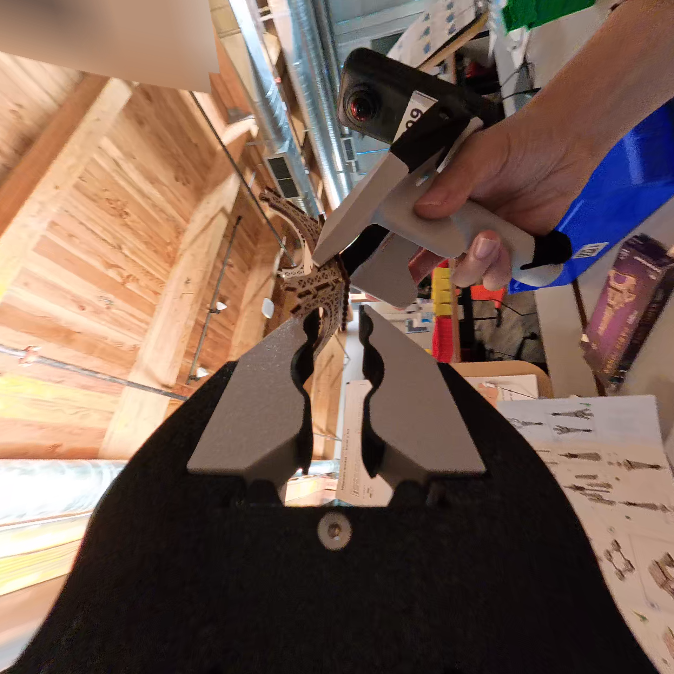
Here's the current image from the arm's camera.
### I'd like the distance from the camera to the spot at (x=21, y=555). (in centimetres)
about 140.4 cm

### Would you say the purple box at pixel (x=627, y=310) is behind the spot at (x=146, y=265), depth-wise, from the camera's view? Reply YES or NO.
NO

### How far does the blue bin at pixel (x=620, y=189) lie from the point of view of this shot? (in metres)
about 0.325 m

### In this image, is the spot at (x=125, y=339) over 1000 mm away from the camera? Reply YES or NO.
YES

